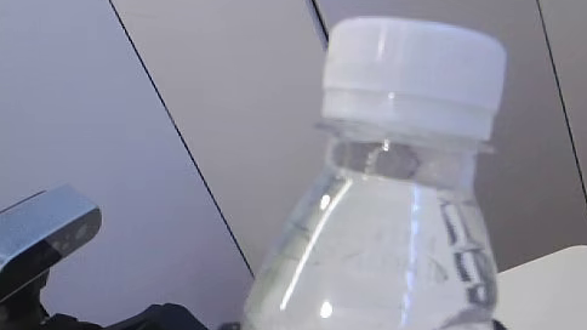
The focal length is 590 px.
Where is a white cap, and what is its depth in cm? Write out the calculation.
Position in the image: (409, 75)
Edge pixels: (325, 65), (503, 86)
Apparent size = √((503 - 325)² + (86 - 65)²) = 179 px
Real size ≈ 3.1 cm
Distance from the camera = focal length × real size / apparent size = 590 × 3.1 / 179 = 10.2 cm
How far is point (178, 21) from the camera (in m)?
1.20
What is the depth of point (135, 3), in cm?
118.8
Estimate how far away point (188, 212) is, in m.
1.37
